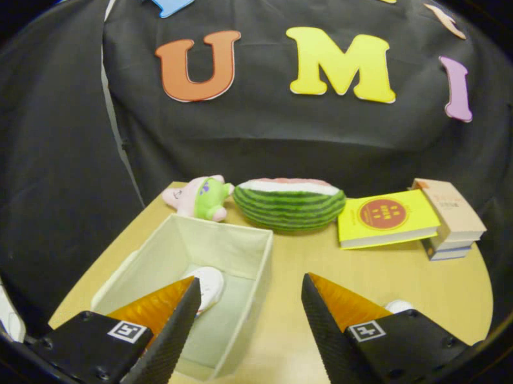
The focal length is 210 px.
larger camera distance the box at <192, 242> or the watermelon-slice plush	the watermelon-slice plush
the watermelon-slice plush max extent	27.0 cm
